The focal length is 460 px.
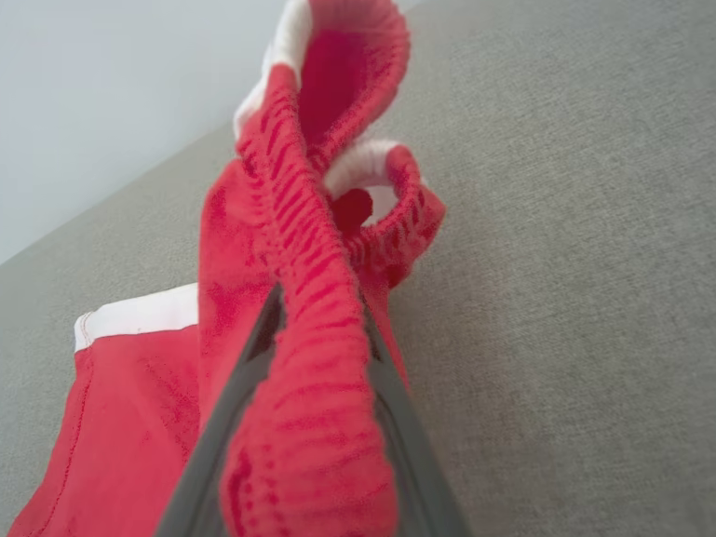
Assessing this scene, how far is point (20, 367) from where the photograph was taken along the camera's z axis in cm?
32.4

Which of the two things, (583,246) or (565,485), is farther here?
(583,246)

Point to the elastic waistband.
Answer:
(307, 432)

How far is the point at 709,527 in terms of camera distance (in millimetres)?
118

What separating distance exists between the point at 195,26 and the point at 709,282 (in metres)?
0.47

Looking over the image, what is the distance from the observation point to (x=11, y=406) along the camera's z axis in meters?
0.30

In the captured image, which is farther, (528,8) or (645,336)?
(528,8)

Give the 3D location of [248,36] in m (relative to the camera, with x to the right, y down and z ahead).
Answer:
(-0.114, -0.241, 0.452)

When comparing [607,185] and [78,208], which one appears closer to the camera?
[607,185]

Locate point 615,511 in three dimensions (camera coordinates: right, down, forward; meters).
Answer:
(0.069, 0.065, 0.128)

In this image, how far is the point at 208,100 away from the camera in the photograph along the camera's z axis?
1.671 ft

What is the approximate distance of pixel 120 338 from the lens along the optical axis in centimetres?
25.8

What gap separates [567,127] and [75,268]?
363 mm

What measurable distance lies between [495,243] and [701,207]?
0.07 meters

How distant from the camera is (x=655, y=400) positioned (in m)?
0.13

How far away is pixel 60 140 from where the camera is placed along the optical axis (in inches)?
21.11

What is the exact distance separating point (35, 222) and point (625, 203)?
76.5cm

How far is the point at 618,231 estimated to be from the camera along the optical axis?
0.16 m
